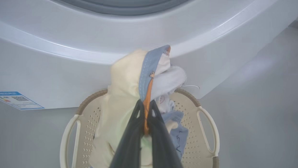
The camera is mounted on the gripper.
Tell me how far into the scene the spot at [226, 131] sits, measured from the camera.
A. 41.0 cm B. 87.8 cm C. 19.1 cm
A
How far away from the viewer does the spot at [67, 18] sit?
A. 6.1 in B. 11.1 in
A
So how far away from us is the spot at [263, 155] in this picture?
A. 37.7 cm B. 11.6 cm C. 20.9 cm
A
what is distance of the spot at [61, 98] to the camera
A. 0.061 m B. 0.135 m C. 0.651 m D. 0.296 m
D
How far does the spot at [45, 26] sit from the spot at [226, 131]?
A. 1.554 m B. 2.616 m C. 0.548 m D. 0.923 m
C
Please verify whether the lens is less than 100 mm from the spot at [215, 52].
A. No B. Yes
A
